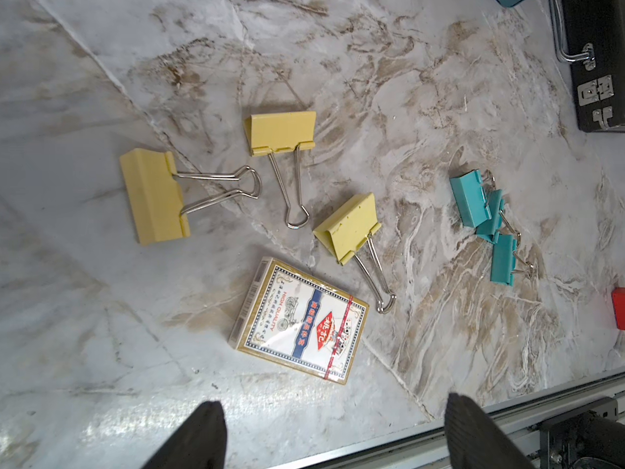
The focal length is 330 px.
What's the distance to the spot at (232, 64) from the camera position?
The camera is 235 mm from the spot at (232, 64).
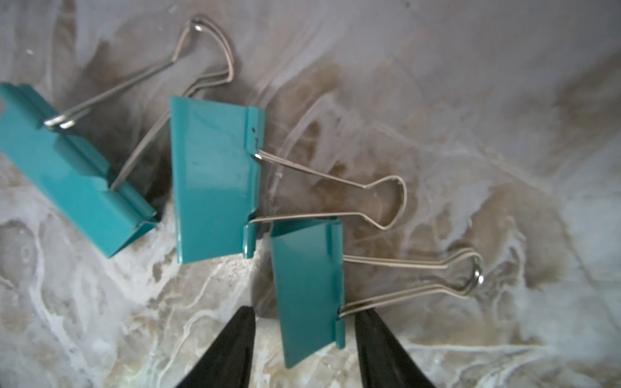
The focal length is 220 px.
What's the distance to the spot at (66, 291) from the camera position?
The camera is 107 mm from the spot at (66, 291).
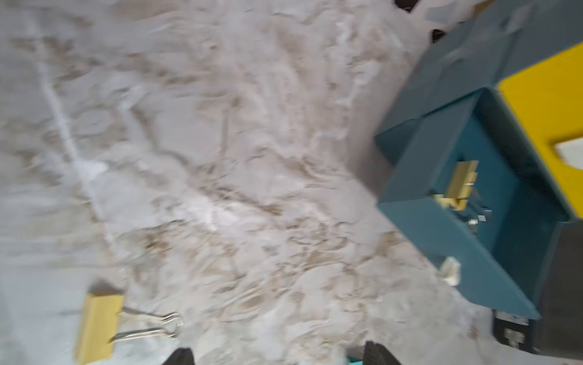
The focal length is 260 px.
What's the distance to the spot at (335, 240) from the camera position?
The camera is 345 mm from the spot at (335, 240).
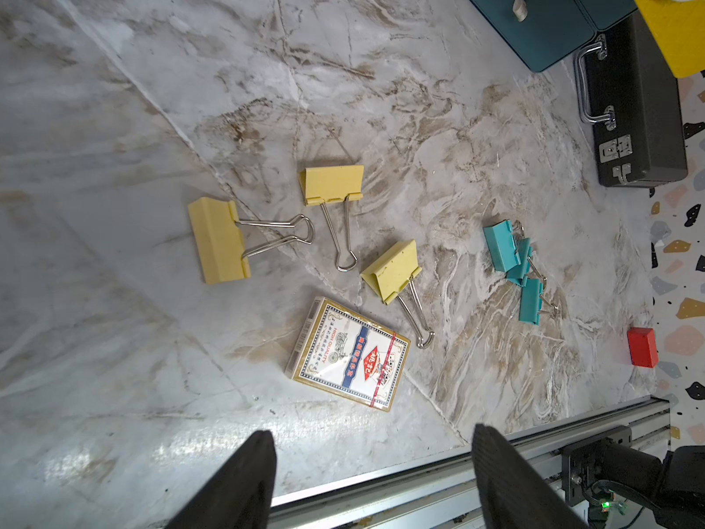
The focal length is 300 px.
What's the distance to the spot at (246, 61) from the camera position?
The camera is 226 mm from the spot at (246, 61).
